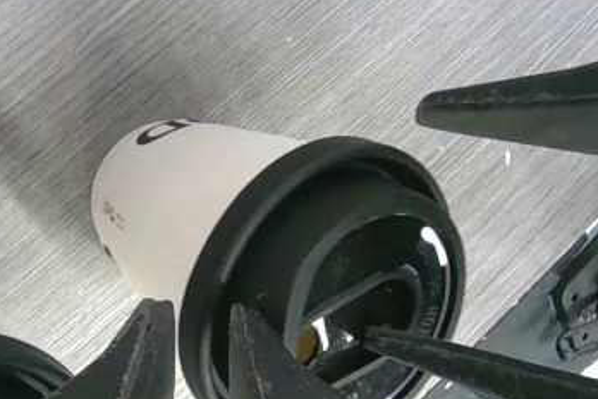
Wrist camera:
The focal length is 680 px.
[request] Tell me whether the black lid at pixel (337, 245) sits left of the fingers. Yes or no?
[reply] no
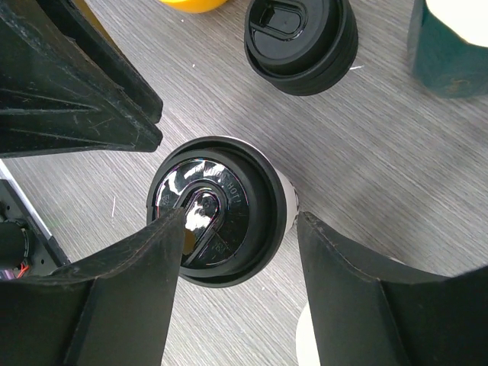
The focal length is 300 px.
[request] Tell me whether the black sip lid at pixel (300, 42) sits left of the fingers. Yes or no?
[reply] no
